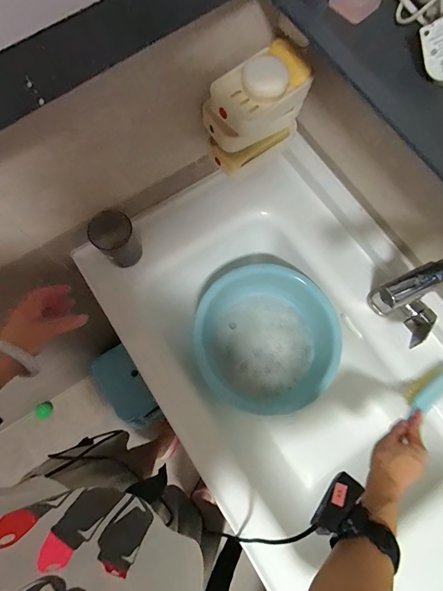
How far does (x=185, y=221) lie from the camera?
2.248ft

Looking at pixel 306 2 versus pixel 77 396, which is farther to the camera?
pixel 77 396

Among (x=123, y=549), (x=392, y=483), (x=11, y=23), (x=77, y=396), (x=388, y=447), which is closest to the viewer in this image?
(x=11, y=23)

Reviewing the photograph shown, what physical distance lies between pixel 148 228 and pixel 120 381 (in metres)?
0.568

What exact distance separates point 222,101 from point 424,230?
36.6cm

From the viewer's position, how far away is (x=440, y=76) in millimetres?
314

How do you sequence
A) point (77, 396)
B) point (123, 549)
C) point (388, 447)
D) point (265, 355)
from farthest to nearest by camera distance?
point (77, 396) > point (265, 355) > point (388, 447) > point (123, 549)

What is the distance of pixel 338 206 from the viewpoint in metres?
0.638

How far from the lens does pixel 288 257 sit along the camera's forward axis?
0.742 m

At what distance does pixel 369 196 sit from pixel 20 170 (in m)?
0.534

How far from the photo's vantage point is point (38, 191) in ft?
1.585

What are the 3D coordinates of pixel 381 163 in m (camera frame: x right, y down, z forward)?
(0.258, -0.212, 0.534)

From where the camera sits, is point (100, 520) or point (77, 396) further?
point (77, 396)

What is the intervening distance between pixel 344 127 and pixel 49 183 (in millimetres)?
455

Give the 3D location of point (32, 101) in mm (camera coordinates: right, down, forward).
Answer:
(-171, -177, 316)

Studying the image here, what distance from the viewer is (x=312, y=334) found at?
717 millimetres

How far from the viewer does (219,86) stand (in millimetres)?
483

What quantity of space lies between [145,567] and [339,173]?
2.063 ft

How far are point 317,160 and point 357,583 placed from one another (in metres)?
0.602

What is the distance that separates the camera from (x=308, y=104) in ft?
1.762

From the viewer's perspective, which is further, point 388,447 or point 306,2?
point 388,447

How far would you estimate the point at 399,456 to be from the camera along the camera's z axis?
0.447 meters

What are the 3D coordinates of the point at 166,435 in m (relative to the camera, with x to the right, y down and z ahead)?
(-0.198, 0.513, 1.222)
